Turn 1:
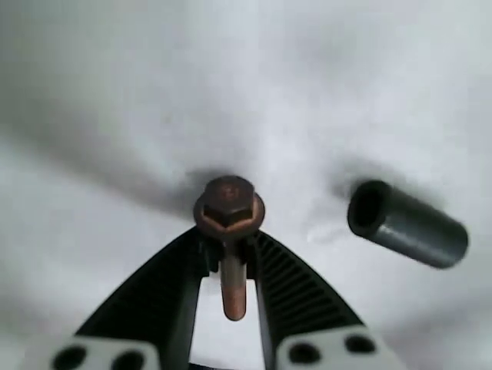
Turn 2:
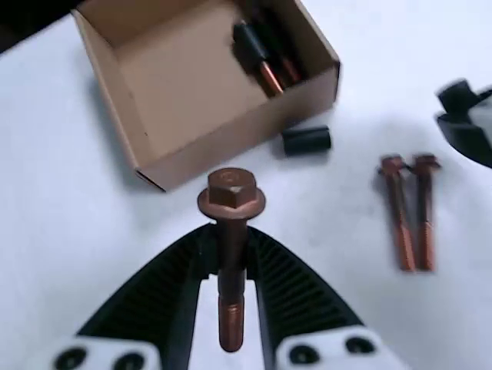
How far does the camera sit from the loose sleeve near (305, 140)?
26.4 centimeters
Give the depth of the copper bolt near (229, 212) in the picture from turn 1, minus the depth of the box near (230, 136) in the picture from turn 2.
-15.1 centimeters
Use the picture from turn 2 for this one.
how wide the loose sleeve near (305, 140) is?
1.9 centimeters
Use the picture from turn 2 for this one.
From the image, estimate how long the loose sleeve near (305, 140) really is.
3.6 centimeters
